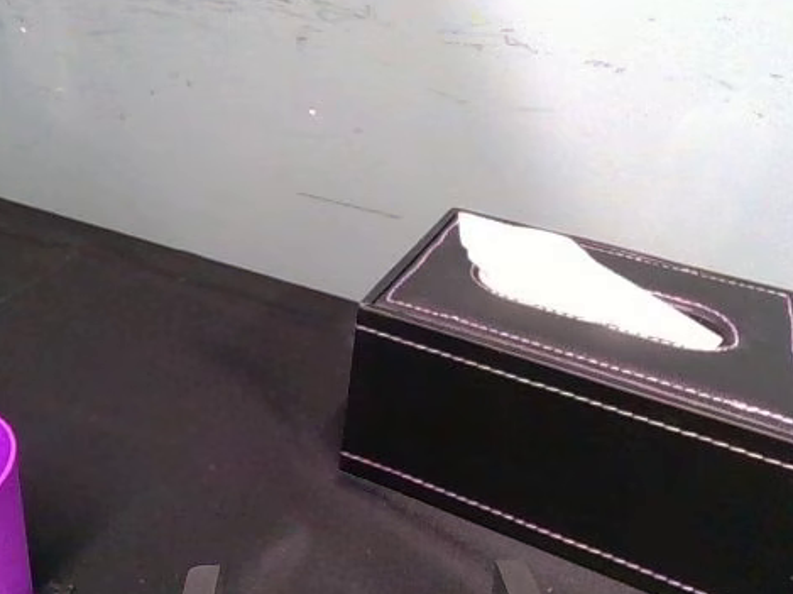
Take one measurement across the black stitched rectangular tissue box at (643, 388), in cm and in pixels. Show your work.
Actual span ≈ 15.0 cm
Endpoints: (576, 561), (691, 268)
Span in the image = √((691 − 576)² + (561 − 268)²) = 315 px
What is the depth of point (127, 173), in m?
0.84
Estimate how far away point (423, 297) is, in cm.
28.4
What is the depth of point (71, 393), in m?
0.37
